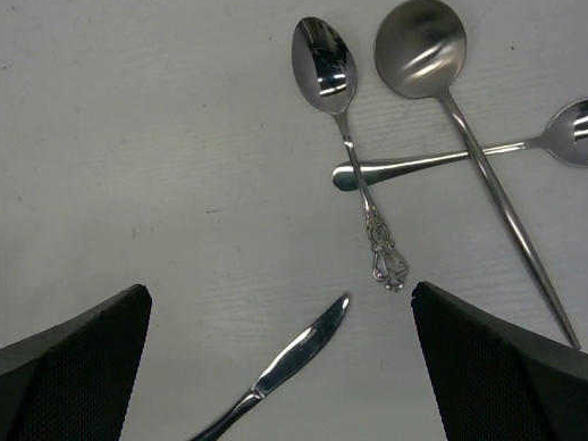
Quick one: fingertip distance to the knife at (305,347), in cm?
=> 15
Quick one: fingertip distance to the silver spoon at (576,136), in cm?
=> 18
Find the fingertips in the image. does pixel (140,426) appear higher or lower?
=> lower
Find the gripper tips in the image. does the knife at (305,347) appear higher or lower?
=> lower
